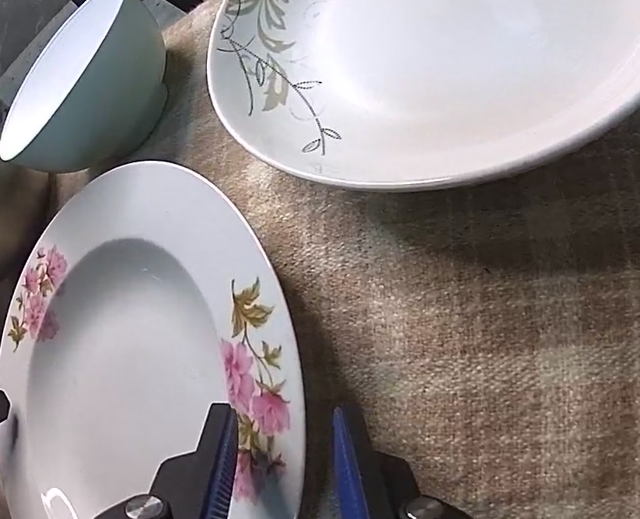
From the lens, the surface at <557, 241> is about 4.7 inches away.
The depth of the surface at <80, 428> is 6.6 inches.
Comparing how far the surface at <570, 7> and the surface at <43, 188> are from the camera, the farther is the surface at <43, 188>.
